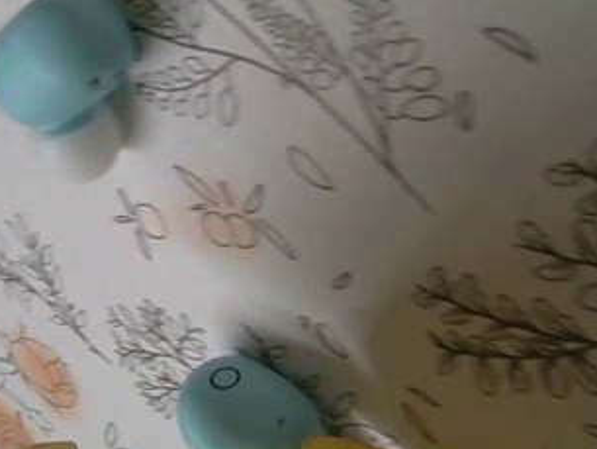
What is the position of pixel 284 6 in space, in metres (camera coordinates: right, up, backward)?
(-0.002, 0.023, -0.080)

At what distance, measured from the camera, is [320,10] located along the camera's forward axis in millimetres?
78

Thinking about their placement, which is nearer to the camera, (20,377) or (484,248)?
(484,248)

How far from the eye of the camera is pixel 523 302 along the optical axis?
8.2 cm

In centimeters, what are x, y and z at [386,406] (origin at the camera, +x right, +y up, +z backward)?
(1.1, -2.3, -9.9)

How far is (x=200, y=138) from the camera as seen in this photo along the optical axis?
96 millimetres

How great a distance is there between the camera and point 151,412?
0.433 feet

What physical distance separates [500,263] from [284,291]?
29 millimetres

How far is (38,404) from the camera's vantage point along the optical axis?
0.514ft

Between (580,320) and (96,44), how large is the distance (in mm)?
59

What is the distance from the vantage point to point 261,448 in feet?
0.33

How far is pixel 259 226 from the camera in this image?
0.10 meters

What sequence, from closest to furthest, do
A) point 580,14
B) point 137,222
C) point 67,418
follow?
point 580,14 < point 137,222 < point 67,418

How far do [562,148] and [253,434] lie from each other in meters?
0.05

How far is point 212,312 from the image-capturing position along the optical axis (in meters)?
0.11

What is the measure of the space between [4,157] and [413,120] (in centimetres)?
7.5

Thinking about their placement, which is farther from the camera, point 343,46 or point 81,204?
point 81,204

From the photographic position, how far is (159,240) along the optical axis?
0.358 feet

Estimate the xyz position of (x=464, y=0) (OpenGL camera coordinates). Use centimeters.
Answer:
(1.5, 2.0, -7.0)

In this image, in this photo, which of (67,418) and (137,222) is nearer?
(137,222)

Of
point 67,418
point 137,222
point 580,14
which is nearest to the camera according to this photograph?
point 580,14

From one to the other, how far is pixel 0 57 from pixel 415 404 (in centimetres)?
6.6
